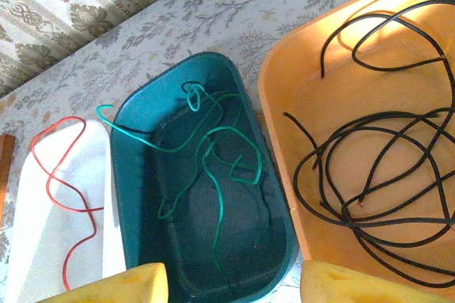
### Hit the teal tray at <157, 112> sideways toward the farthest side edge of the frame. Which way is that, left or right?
right

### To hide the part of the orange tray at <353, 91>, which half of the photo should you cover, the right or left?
right

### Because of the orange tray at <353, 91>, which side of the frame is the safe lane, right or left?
left

